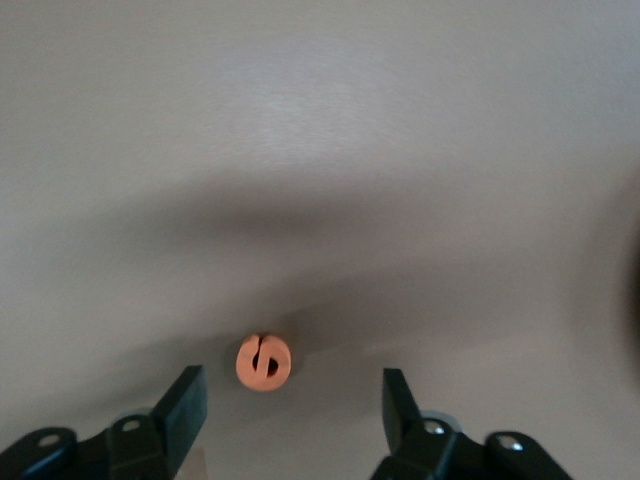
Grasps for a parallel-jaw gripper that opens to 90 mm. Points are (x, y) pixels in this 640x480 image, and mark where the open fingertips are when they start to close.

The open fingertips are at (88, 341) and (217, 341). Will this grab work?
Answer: No

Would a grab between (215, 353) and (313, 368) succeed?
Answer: Yes

